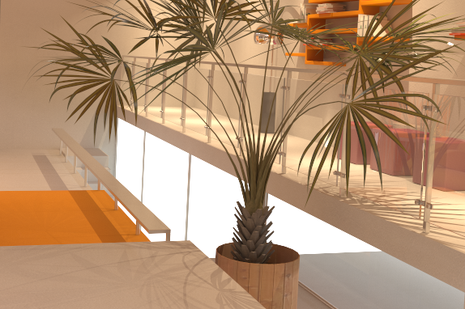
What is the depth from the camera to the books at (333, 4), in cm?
802.3
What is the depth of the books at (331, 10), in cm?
800.9
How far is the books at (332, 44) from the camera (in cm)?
799.4
